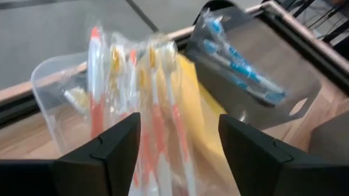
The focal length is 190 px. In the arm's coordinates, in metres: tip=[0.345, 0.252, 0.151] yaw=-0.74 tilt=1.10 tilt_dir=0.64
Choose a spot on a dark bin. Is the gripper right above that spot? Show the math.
Dark bin: at (267, 62)
Going straight down, the gripper lands at: (142, 172)
Gap right in the picture ≈ 0.279 m
Gap up in the picture ≈ 0.280 m
Picture right, in the arm's axes = (cos(yaw), sin(yaw)) = (cos(-0.74), sin(-0.74)) = (0.738, -0.674)
Picture up, in the arm's axes = (-sin(yaw), cos(yaw)) = (0.674, 0.738)
Move = gap right * picture right + gap up * picture up = 0.279 * (0.738, -0.674) + 0.280 * (0.674, 0.738) = (0.395, 0.019) m
Goal = tip + move = (0.345, 0.252) + (0.395, 0.019) = (0.740, 0.271) m
Length of the move = sqrt(0.395^2 + 0.019^2) = 0.395 m
Lined up (within 0.02 m)? 0.395 >= 0.02, so no
